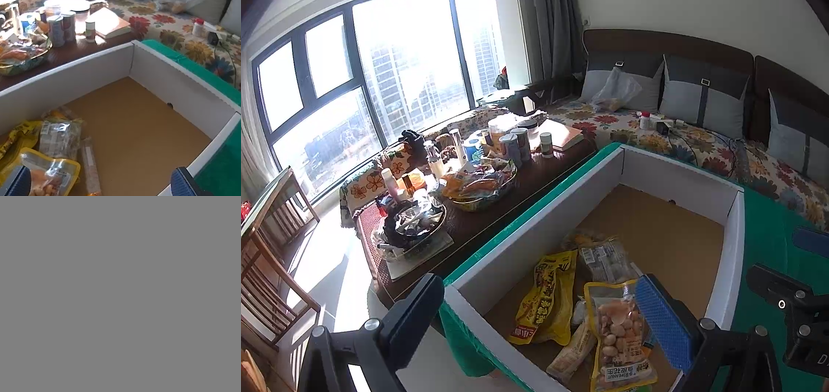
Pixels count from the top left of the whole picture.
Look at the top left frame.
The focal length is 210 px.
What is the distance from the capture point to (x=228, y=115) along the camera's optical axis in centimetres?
37.1

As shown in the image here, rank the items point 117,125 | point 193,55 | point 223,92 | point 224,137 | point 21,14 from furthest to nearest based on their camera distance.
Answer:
point 21,14, point 193,55, point 223,92, point 117,125, point 224,137

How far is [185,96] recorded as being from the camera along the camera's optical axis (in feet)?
1.46

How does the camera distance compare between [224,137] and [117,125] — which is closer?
[224,137]

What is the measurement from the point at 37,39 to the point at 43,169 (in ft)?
1.85

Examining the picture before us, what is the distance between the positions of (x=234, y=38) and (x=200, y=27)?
25.9cm

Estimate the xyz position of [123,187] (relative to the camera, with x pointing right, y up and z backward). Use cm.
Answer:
(0.7, -15.0, -33.1)

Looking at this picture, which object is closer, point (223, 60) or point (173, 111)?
point (173, 111)

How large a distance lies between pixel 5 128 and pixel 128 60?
33.7 centimetres

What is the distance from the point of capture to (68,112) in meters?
0.43

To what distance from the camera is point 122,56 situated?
51.7 centimetres

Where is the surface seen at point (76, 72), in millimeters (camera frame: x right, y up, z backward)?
(-94, 56, -446)

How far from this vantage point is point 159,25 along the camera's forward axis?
107.2cm

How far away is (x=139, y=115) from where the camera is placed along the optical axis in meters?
0.46

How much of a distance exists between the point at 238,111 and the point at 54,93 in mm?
373

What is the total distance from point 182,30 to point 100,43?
0.47m

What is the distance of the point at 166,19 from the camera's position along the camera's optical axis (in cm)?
116.2

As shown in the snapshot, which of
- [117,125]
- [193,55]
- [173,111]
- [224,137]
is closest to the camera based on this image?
[224,137]

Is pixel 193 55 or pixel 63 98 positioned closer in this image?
pixel 63 98

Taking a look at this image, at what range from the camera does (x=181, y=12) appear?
1292 millimetres

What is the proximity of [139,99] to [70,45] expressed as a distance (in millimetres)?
481

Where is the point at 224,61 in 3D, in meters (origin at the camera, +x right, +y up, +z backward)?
(0.468, 0.164, -0.850)

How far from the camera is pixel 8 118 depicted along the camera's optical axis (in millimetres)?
379
